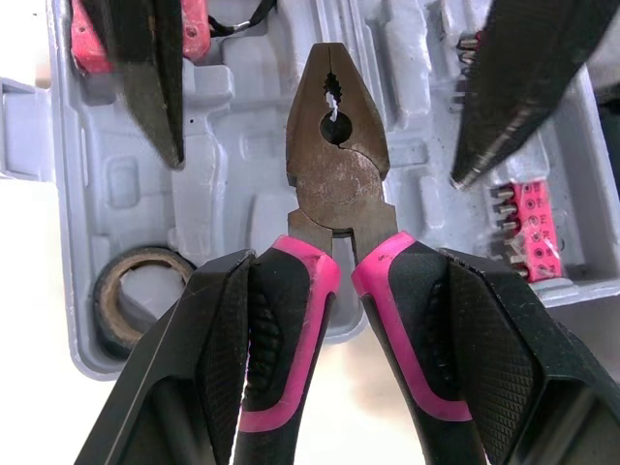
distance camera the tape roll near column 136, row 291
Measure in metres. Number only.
0.158
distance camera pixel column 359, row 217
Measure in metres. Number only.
0.099
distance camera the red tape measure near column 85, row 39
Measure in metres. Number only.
0.163
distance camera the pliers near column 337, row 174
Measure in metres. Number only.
0.103
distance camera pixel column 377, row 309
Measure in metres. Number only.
0.088
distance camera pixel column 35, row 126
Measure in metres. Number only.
0.150
